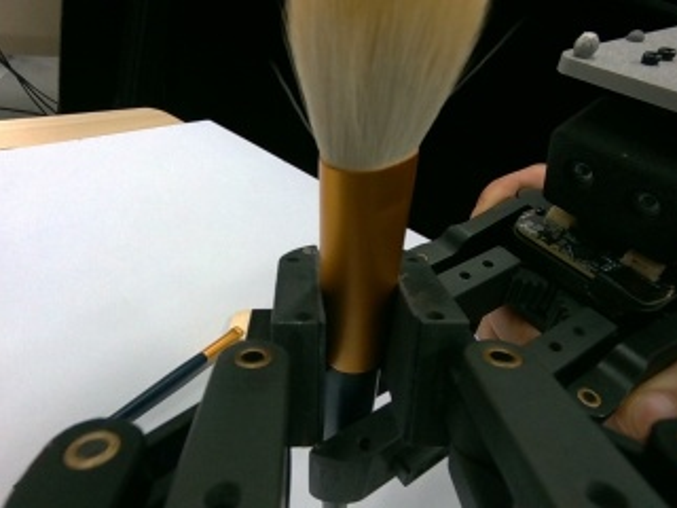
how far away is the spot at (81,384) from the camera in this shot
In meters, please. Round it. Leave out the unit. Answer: 0.23
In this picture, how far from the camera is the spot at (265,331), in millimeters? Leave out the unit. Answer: 89
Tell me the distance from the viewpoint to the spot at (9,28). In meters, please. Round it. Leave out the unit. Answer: 1.42
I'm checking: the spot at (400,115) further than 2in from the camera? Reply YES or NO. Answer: YES
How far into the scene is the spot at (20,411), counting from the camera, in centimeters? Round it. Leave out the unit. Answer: 21
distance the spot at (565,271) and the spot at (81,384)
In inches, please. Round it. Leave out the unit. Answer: 9
